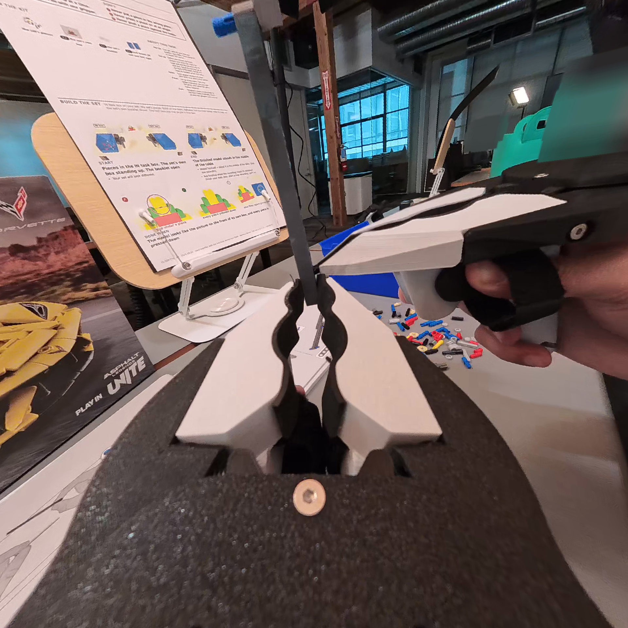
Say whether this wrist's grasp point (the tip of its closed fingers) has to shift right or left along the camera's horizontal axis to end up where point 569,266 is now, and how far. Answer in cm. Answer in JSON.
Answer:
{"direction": "right", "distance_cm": 11.1}

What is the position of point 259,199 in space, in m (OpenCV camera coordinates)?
(-0.106, -0.221, 0.509)

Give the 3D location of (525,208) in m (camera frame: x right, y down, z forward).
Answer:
(0.085, -0.043, 0.106)

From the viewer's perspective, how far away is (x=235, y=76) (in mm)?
4028

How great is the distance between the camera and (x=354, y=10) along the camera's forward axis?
13.779ft

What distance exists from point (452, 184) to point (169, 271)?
2.804m

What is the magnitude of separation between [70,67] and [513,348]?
0.579m

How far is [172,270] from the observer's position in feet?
1.234

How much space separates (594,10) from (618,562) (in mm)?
285

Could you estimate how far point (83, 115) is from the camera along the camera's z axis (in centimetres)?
33.7

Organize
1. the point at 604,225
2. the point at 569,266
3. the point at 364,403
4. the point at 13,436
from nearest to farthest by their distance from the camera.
the point at 364,403 < the point at 604,225 < the point at 569,266 < the point at 13,436

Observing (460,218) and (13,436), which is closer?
(460,218)

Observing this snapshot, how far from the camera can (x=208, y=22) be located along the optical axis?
137.71 inches

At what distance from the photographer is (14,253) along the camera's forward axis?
0.253 metres

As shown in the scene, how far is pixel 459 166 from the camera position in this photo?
10.803ft

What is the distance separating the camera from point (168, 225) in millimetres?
384

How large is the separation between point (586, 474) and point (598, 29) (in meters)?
0.271

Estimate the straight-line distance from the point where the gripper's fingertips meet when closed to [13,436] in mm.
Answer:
336

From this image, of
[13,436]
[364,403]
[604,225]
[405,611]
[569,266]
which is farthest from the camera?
[13,436]

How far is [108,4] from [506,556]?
0.703m

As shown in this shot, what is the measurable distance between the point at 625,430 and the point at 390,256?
272 mm

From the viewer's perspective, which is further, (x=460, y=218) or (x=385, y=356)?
(x=460, y=218)

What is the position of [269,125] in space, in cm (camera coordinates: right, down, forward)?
(-1.8, -7.5, 10.4)

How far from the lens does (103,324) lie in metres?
0.325

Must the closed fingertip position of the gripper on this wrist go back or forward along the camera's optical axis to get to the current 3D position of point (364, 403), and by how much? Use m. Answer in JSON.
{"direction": "back", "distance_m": 0.080}

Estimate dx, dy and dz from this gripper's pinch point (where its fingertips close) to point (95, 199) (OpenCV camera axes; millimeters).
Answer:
(-275, -129, 178)

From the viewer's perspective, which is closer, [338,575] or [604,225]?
[338,575]
